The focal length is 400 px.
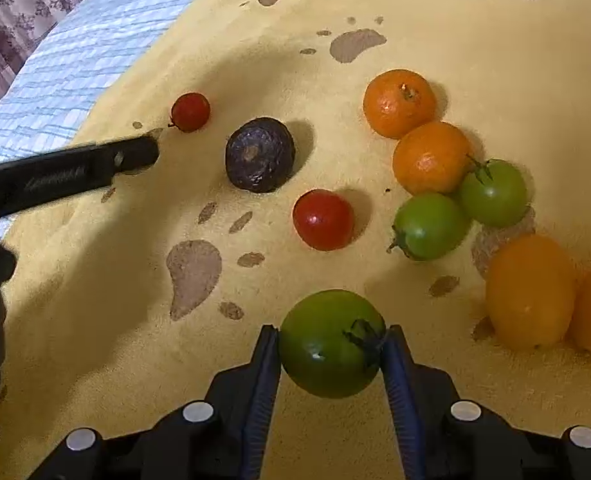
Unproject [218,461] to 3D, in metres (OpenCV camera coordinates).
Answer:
(-0.016, 0.044, 0.069)

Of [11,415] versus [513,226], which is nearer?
[513,226]

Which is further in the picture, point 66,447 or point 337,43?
point 337,43

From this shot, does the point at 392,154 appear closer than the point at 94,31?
Yes

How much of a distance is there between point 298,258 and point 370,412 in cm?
7.7

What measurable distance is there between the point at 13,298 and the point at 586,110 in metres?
0.400

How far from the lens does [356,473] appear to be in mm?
126

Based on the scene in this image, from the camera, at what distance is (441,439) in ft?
0.233

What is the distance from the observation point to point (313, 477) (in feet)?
0.427

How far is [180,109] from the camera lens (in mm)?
249

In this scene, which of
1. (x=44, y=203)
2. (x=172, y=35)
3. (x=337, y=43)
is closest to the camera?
(x=44, y=203)

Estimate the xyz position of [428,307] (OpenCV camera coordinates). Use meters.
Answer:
(0.053, 0.027, 0.150)

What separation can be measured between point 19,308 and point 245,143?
8.29 inches

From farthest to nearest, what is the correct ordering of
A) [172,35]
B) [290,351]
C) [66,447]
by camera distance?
[172,35], [290,351], [66,447]

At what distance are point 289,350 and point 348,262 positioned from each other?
70 mm

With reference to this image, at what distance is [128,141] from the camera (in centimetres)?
19.9

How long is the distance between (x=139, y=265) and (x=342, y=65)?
0.179 meters

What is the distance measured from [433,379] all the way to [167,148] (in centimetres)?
23.1

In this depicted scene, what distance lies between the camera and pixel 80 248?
0.803 ft

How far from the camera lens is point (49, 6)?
3.435 ft

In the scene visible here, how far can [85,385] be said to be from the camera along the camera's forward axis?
0.187 meters

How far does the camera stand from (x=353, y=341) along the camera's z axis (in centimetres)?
10.6

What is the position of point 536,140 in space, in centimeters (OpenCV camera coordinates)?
(11.8, -4.9, 16.4)
